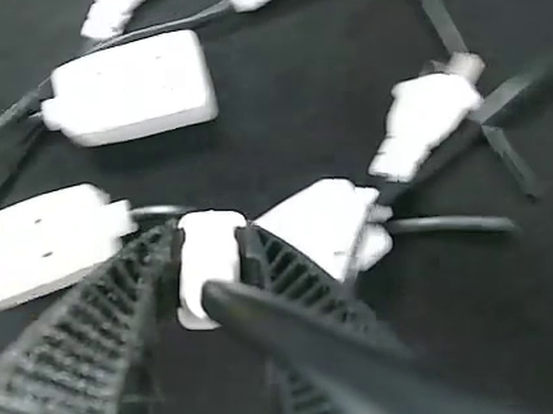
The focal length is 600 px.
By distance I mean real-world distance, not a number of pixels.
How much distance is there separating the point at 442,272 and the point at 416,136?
0.046 meters

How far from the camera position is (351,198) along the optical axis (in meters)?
0.190

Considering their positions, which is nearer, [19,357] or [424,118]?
[19,357]

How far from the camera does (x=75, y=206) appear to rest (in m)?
0.189

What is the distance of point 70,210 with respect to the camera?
18.9 cm

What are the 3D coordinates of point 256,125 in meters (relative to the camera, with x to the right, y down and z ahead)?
(-0.007, -0.029, 0.215)

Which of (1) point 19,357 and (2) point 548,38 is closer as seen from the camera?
(1) point 19,357

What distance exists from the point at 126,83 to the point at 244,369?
10.3 cm

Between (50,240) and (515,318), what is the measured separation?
15.0 cm

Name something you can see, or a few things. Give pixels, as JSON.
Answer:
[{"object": "white held plug", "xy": [210, 249]}]

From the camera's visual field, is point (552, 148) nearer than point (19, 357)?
No

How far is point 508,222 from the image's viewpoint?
20.5 centimetres

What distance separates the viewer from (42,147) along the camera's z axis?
21.7cm

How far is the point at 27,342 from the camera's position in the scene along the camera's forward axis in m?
0.092

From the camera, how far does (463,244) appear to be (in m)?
0.205

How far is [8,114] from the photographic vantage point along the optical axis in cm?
22.0

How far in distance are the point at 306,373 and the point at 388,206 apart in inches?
4.97

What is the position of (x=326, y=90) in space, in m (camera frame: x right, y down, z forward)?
(0.018, -0.042, 0.216)
